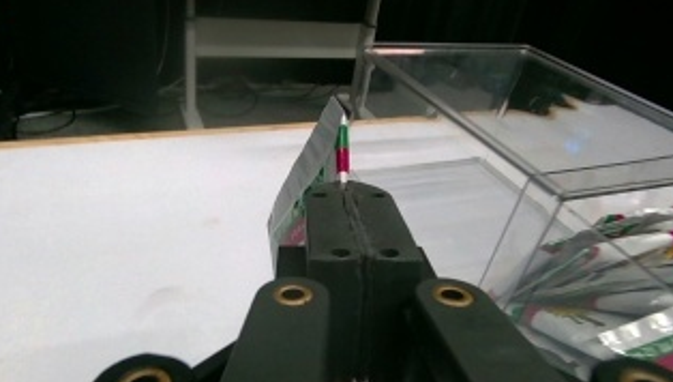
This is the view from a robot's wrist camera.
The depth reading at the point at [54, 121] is 1.58 metres.
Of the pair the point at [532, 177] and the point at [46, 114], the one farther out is the point at [46, 114].
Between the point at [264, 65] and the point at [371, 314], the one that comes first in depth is the point at [371, 314].
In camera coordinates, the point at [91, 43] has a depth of 1.42 metres.
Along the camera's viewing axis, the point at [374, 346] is 0.08 metres out.
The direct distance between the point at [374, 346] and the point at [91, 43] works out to 1.64 metres.
